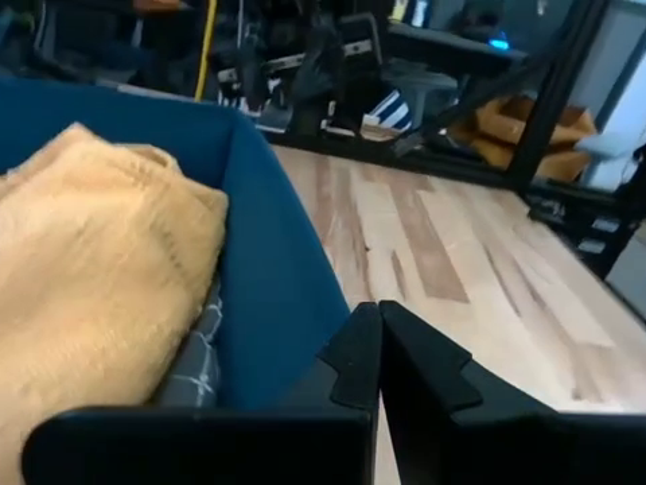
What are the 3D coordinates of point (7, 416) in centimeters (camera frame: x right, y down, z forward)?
(-9.7, 5.4, 13.3)

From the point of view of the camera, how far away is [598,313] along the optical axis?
45.0cm

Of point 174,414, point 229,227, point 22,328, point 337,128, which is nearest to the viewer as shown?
point 174,414

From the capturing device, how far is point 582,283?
503 millimetres

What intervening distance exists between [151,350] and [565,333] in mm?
375

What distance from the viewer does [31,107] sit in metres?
0.264

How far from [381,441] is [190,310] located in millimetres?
126

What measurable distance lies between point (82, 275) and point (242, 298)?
0.226ft

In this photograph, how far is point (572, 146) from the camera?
3.840 feet

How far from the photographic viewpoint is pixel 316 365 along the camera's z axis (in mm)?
70

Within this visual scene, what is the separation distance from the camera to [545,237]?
0.606 metres

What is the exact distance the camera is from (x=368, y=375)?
6.7 centimetres

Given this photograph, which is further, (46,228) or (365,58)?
(365,58)

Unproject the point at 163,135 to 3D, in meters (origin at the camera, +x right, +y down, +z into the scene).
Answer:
(-0.101, -0.068, 0.276)

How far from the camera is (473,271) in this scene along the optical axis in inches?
18.62

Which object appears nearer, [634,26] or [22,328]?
[22,328]

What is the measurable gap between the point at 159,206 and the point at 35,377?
0.104 m

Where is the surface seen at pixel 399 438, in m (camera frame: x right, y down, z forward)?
(0.014, 0.037, 0.081)

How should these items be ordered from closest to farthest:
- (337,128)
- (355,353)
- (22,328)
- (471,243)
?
1. (355,353)
2. (22,328)
3. (471,243)
4. (337,128)

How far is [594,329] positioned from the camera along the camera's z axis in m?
0.420

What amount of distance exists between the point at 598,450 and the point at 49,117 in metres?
0.314

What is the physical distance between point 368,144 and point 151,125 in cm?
50.9
